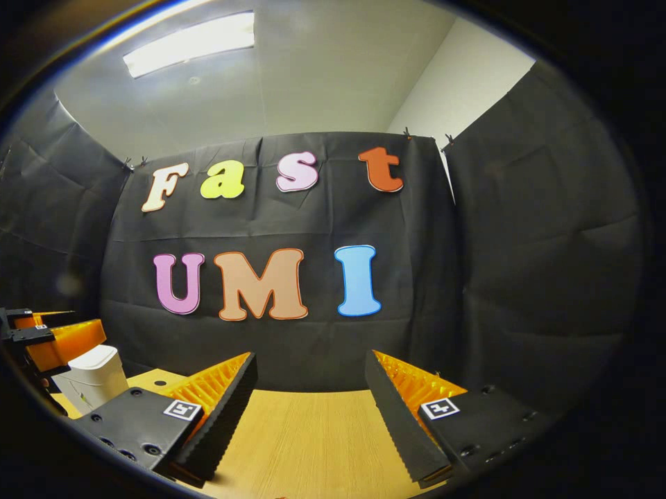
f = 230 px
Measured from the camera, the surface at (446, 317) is 77.8 centimeters away.
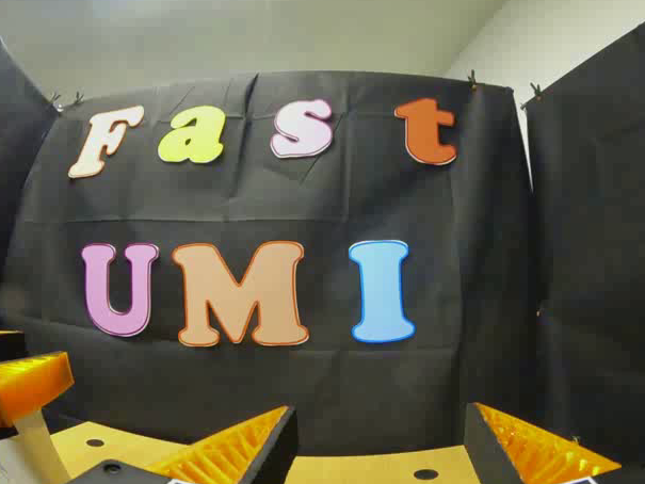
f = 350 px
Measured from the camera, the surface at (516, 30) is 122.3 centimeters away.
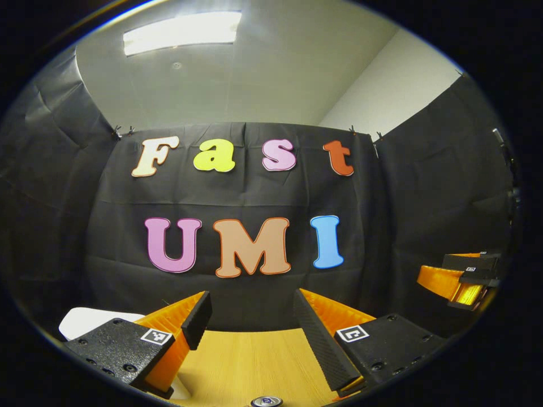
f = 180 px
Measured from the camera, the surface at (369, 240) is 75.7 centimeters away.
